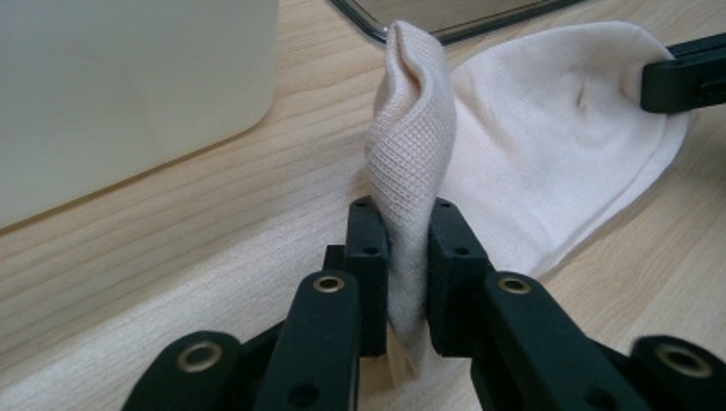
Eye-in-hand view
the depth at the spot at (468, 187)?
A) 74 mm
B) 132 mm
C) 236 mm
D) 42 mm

B)

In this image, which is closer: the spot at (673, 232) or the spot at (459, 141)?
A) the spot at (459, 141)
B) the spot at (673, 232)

A)

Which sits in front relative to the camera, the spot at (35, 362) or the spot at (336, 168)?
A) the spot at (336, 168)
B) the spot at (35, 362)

B)

